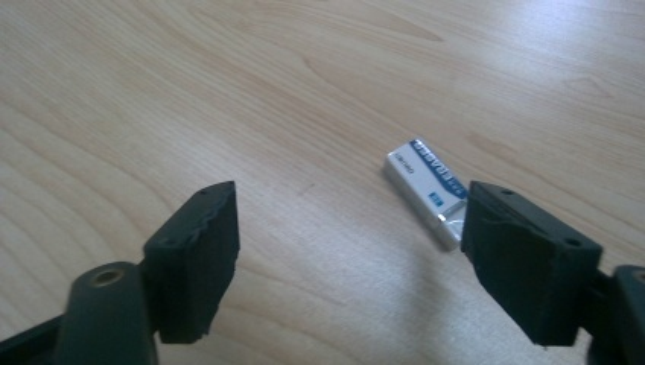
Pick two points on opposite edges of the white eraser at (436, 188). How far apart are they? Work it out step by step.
Actual size ~ 2.0 cm
Edges: (414, 208), (453, 174)
Apparent size = sqrt((453 - 414)**2 + (208 - 174)**2) = 52 px
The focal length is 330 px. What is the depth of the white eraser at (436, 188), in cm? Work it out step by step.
Distance = focal length * actual size / apparent size = 330 * 2.0 / 52 = 12.7 cm
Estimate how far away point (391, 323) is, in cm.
11.4
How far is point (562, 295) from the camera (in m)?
0.065
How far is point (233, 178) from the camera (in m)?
0.142
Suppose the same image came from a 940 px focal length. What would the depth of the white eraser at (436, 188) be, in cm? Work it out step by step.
Distance = focal length * actual size / apparent size = 940 * 2.0 / 52 = 36.2 cm
